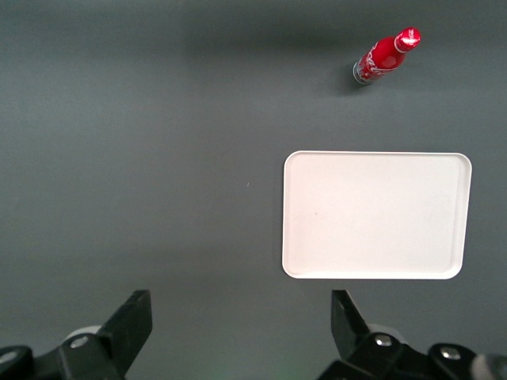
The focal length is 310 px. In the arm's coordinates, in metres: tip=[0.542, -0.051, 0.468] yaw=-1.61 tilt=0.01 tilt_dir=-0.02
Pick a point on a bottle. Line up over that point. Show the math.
Bottle: pixel (384, 57)
Going straight down, the gripper lands at: (253, 189)
Error right in the image ≈ 0.206 m
Error up in the image ≈ 0.215 m
Image right, in the arm's axes = (cos(yaw), sin(yaw)) = (cos(-1.61), sin(-1.61)) = (-0.039, -0.999)
Image up, in the arm's axes = (-sin(yaw), cos(yaw)) = (0.999, -0.039)
Move = error right × image right + error up × image up = 0.206 × (-0.039, -0.999) + 0.215 × (0.999, -0.039) = (0.207, -0.214) m
Target = tip + move = (0.542, -0.051) + (0.207, -0.214) = (0.749, -0.265) m
Distance to move = √(0.207² + (-0.214)²) = 0.298 m
Lined up already (within 0.02 m)? 0.298 ≥ 0.02, so no
